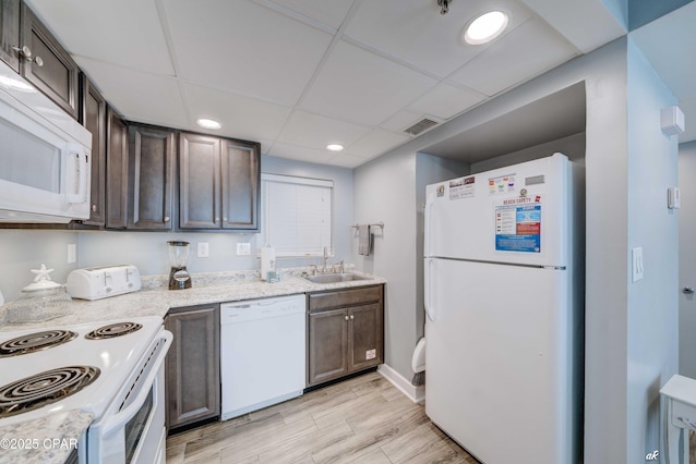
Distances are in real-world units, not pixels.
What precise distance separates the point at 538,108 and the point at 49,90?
245 centimetres

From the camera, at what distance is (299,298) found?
83.7 inches

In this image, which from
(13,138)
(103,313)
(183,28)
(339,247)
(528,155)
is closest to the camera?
(13,138)

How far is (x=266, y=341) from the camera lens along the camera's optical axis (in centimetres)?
198

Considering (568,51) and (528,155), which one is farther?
(528,155)

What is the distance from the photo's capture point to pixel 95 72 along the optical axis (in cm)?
134

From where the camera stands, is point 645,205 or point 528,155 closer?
point 645,205

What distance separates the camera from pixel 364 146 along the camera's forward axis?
241 centimetres

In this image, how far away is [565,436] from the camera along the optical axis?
120 cm

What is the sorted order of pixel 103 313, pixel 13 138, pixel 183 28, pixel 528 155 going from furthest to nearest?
pixel 528 155, pixel 103 313, pixel 183 28, pixel 13 138

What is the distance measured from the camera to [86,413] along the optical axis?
2.10ft

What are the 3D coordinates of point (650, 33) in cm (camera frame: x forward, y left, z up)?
(107, -129, 85)

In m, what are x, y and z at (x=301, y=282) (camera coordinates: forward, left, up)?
(2.43, 0.45, -0.50)

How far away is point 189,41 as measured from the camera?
44.3 inches

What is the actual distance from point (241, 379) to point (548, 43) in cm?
273

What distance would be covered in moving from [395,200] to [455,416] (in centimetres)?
174

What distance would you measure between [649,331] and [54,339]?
2728 mm

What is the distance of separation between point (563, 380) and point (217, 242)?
2696 millimetres

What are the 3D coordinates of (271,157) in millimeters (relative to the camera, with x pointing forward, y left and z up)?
(2748, 847, 820)

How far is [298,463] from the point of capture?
153 cm

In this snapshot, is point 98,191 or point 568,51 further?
point 98,191

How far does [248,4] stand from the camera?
3.13 ft

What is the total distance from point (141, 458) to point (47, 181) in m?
1.12
